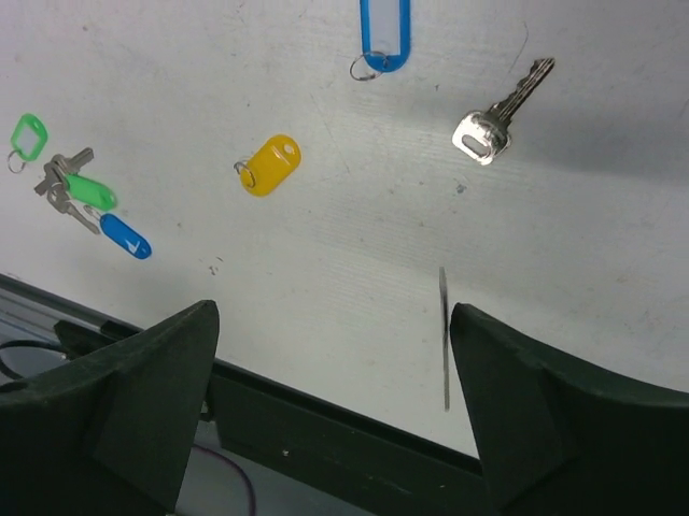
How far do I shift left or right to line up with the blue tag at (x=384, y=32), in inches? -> Should be 0.9 inches right.
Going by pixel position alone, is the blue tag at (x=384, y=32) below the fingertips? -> No.
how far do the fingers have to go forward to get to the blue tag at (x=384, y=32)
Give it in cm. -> 12.0 centimetres or so.
